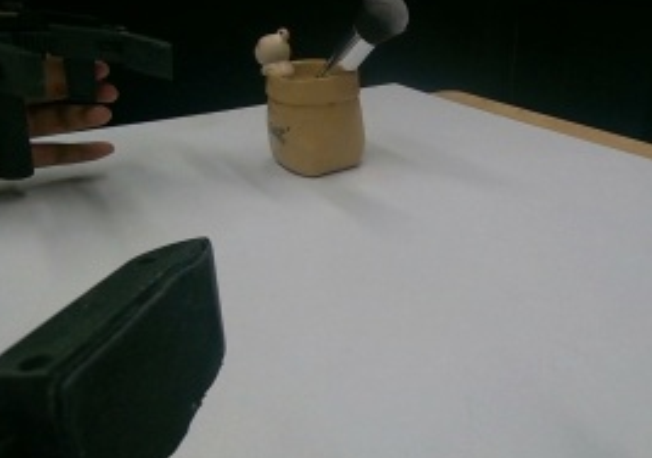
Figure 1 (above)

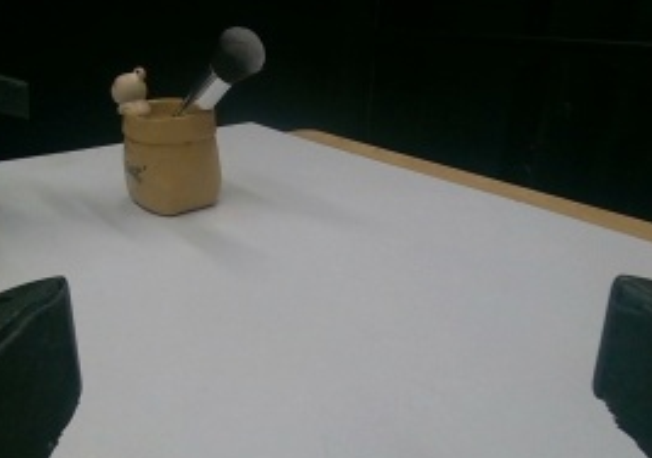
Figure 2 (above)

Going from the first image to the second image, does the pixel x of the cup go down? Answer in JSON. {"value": "yes"}
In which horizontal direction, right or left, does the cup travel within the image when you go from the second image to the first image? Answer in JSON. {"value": "right"}
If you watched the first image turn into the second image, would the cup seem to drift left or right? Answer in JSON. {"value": "left"}
